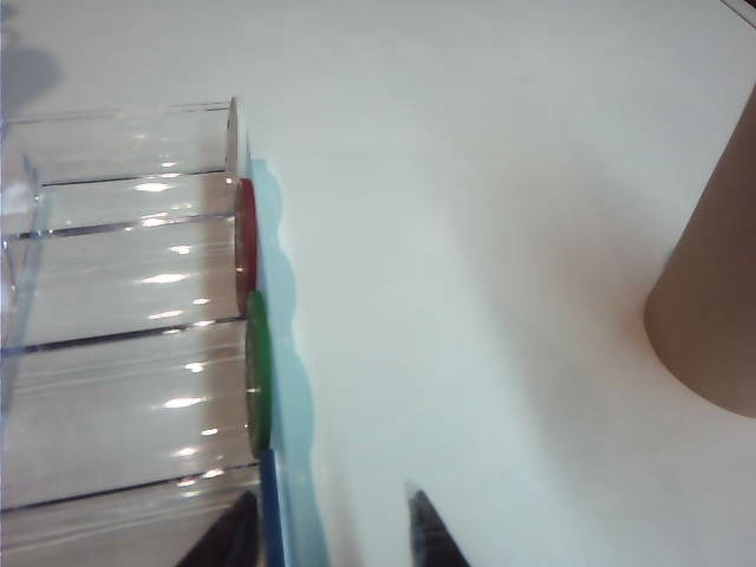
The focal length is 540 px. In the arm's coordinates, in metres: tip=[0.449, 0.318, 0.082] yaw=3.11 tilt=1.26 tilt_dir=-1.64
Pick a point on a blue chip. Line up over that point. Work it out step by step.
Blue chip: pixel (269, 508)
Where the gripper would land: (326, 546)
Offset right in the picture ≈ -0.011 m
Offset up in the picture ≈ -0.002 m
Picture right, in the arm's axes = (cos(yaw), sin(yaw)) = (cos(3.11), sin(3.11)) = (-1.000, 0.032)
Picture up, in the arm's axes = (-sin(yaw), cos(yaw)) = (-0.032, -1.000)
Move = offset right × picture right + offset up × picture up = -0.011 × (-1.000, 0.032) + (-0.002) × (-0.032, -1.000) = (0.011, 0.002) m
Goal = tip + move = (0.449, 0.318) + (0.011, 0.002) = (0.460, 0.320) m
Distance to move = √(0.011² + 0.002²) = 0.011 m
Lined up before moving (within 0.02 m)? 0.011 < 0.02, so yes
